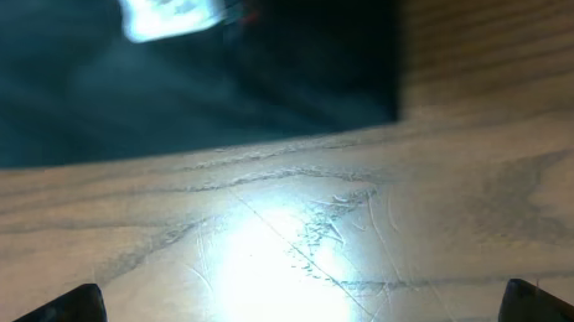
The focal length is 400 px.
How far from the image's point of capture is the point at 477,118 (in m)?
0.162

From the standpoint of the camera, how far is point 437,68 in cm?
15.9

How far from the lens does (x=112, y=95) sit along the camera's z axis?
0.178 metres

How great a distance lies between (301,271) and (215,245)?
0.139 feet

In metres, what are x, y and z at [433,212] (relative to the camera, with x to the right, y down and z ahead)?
(0.064, 0.022, 0.173)

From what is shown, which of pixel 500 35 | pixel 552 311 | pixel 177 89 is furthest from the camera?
pixel 177 89

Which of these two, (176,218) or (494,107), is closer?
(494,107)

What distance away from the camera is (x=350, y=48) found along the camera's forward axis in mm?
162

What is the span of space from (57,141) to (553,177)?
0.713 feet

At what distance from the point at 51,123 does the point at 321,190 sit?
0.125 metres

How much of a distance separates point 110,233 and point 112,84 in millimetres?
70

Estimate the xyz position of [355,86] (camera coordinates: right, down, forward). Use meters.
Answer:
(0.028, -0.031, 0.165)

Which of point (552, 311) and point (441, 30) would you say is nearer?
point (552, 311)

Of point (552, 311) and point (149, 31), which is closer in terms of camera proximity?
point (552, 311)

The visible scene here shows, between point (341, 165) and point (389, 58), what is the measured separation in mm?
48

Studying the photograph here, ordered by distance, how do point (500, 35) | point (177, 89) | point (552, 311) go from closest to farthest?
point (552, 311)
point (500, 35)
point (177, 89)

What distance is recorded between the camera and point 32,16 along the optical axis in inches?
6.84

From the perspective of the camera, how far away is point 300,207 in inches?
7.06

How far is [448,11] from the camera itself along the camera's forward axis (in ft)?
0.505

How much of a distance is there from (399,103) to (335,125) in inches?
1.10

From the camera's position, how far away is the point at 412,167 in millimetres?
169

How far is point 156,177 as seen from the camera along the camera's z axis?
0.184 meters

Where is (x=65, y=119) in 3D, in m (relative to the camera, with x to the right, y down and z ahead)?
(-0.099, -0.019, 0.183)
